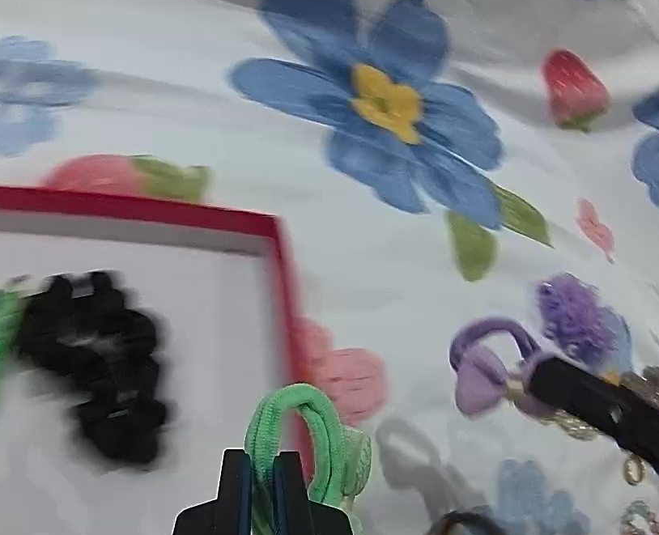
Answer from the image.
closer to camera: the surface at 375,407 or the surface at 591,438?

The surface at 375,407

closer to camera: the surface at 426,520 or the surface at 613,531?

The surface at 426,520

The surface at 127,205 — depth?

0.234 m

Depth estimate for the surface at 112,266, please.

0.229 m

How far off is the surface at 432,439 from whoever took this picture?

0.245 m

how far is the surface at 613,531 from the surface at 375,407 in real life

0.205 m

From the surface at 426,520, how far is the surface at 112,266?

0.197 m

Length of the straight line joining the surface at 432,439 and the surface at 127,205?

0.196 m

